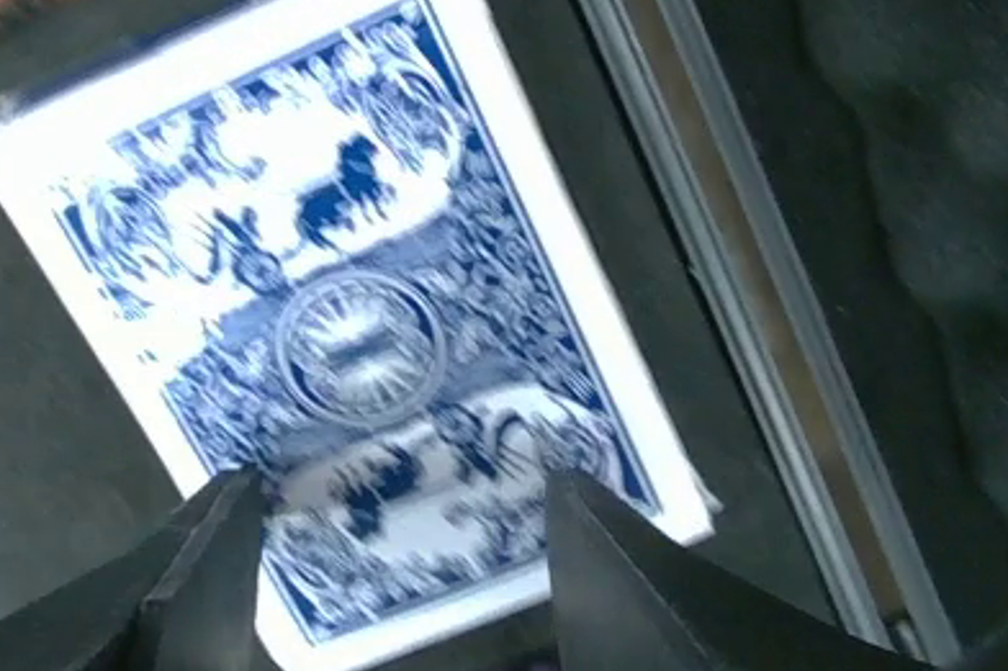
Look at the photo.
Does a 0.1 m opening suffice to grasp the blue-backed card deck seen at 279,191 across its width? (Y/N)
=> Y
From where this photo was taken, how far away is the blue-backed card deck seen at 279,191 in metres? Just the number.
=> 0.143
